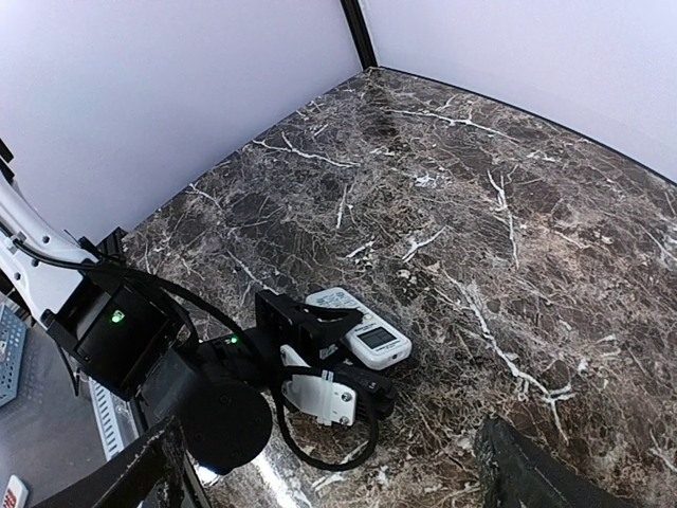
the white remote control at [374, 341] distance along gripper axis: 192 mm
the white remote control at [374, 341] left-right offset: Right 40 mm
